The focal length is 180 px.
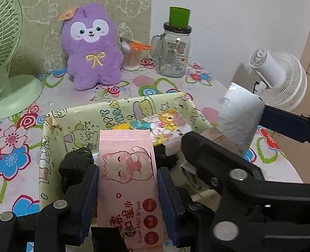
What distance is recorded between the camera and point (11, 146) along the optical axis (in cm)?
26.0

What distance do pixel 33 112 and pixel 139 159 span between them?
327mm

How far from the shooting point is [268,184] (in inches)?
2.33

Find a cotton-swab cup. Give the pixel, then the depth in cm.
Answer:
(133, 56), 46.2 cm

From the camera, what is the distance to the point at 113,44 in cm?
39.7

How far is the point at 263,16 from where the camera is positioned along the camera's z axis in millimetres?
614

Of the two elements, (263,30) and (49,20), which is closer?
(49,20)

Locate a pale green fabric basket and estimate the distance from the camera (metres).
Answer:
[53,135], 0.193 metres

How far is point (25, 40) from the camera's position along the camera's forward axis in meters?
0.37

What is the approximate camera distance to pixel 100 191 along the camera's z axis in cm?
10.6

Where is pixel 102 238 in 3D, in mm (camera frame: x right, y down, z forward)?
(-29, 67, 90)

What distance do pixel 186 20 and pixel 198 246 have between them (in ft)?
1.49

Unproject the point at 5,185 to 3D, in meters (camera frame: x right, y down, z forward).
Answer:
(-0.232, 0.097, 0.207)

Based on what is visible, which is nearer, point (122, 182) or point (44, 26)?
point (122, 182)

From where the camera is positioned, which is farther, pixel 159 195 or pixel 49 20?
pixel 49 20

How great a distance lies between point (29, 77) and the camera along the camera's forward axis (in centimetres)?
39.1

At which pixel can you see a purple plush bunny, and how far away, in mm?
[91, 48], 364 mm

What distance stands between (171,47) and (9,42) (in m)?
0.36

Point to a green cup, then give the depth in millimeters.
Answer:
[180, 17], 383 millimeters

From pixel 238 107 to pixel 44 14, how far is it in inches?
19.33

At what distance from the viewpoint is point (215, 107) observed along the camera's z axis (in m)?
0.41
